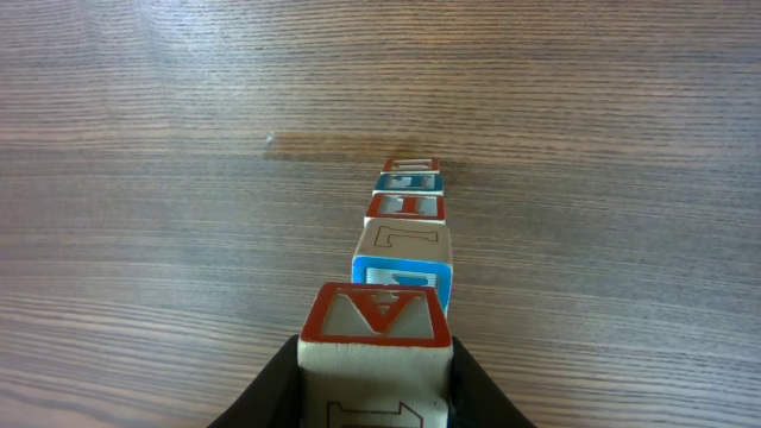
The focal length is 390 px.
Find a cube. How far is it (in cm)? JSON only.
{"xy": [373, 338], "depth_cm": 7.7}
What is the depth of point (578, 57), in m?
0.193
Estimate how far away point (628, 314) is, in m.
0.239
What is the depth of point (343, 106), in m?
0.217
